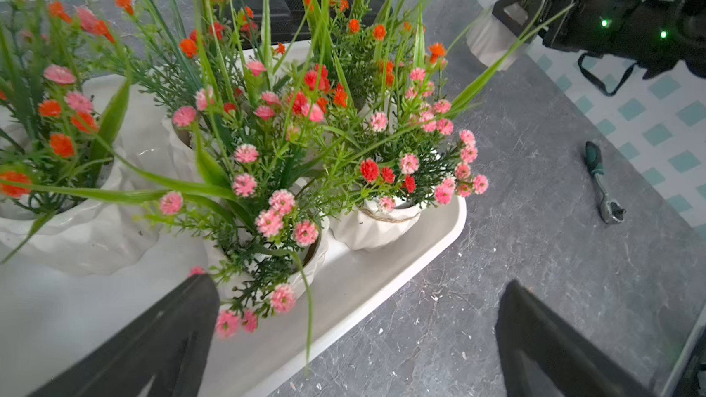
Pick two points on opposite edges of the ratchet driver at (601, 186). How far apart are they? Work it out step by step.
True size ≈ 14.9 cm
Opposite edges: (585, 145), (617, 224)
Size in pixels = √((617 − 585)² + (224 − 145)²) = 85 px
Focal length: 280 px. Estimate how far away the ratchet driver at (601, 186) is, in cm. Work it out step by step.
Distance = focal length × true size ÷ size in pixels = 280 × 14.9 ÷ 85 = 49.1 cm
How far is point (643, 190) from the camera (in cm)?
50.1
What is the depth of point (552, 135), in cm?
50.6
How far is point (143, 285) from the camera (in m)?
0.24
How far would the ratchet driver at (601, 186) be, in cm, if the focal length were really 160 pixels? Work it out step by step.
Distance = focal length × true size ÷ size in pixels = 160 × 14.9 ÷ 85 = 28.0 cm
